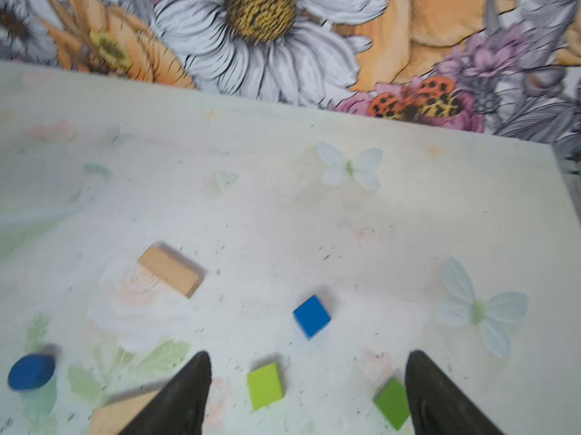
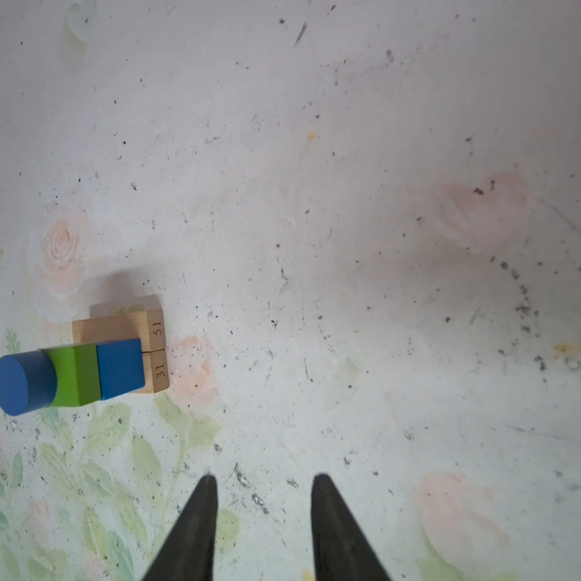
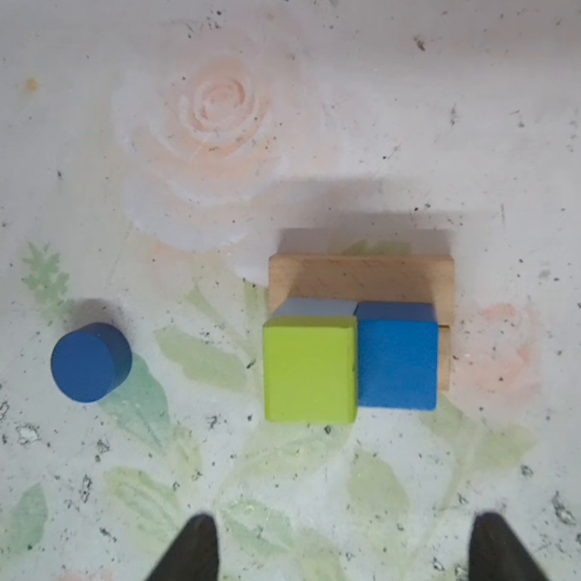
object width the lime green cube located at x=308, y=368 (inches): 1.2
